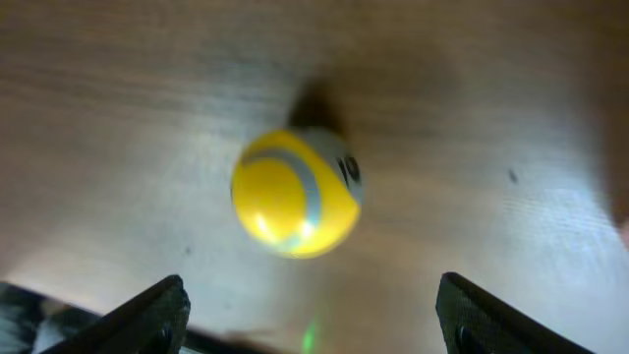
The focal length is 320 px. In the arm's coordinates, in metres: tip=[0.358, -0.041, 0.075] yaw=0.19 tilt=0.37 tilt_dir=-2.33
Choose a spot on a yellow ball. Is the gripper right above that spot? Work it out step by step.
Yellow ball: at (296, 178)
Where the gripper would land: (343, 206)
Error right in the picture ≈ -0.018 m
Error up in the picture ≈ 0.012 m
Picture right, in the arm's axes = (cos(yaw), sin(yaw)) = (cos(0.19), sin(0.19)) = (0.982, 0.189)
Picture up, in the arm's axes = (-sin(yaw), cos(yaw)) = (-0.189, 0.982)
Move = error right × picture right + error up × picture up = -0.018 × (0.982, 0.189) + 0.012 × (-0.189, 0.982) = (-0.020, 0.008) m
Goal = tip + move = (0.358, -0.041) + (-0.020, 0.008) = (0.338, -0.033) m
Length of the move = √((-0.020)² + 0.008²) = 0.022 m
Lined up (within 0.02 m)? 0.022 ≥ 0.02, so no
